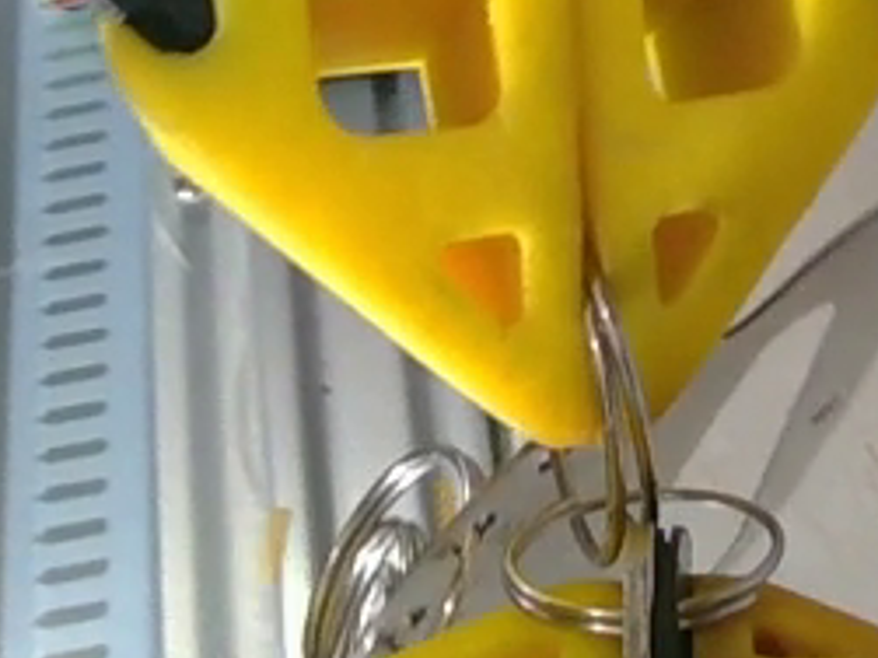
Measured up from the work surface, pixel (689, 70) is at 0.280 m.
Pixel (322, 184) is 0.293 m above the work surface.
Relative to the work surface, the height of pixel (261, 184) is 0.294 m.
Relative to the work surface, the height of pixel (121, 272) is 0.000 m.
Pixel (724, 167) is 0.286 m above the work surface.
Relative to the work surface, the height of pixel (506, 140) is 0.292 m.
